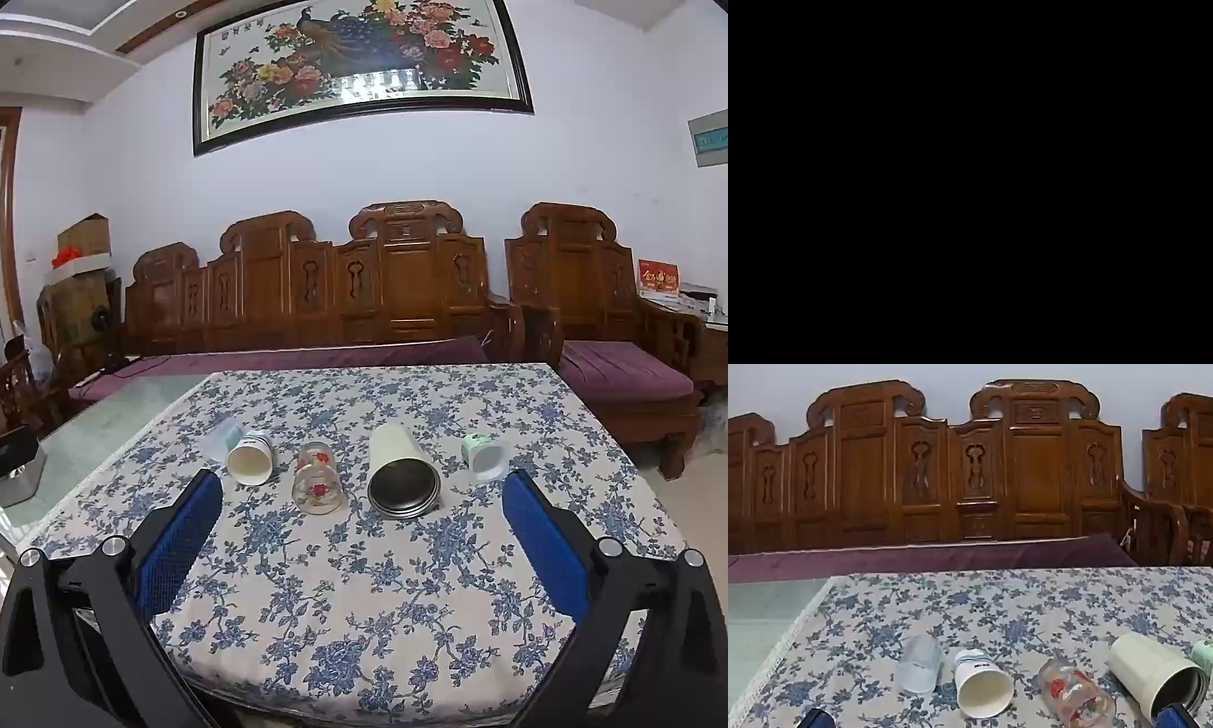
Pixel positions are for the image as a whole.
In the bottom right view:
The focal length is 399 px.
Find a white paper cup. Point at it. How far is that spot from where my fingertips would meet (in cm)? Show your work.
Where the fingertips would meet: pixel (996, 701), depth ~ 13.1 cm
White paper cup: pixel (981, 684), depth ~ 48.3 cm
Ahead = object depth - fingertip depth = 48.3 - 13.1 = 35.2 cm
Right of the fingertips ~ -1.9 cm
Down from the fingertips ~ 7.2 cm
Total distance = sqrt(ahead**2 + right**2 + down**2) = sqrt(35.2**2 + (-1.9)**2 + 7.2**2) = 36.0 cm
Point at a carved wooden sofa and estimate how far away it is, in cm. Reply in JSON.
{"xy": [932, 480], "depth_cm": 152.8}
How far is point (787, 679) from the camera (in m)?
0.554
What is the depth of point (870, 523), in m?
1.549
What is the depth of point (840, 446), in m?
1.490
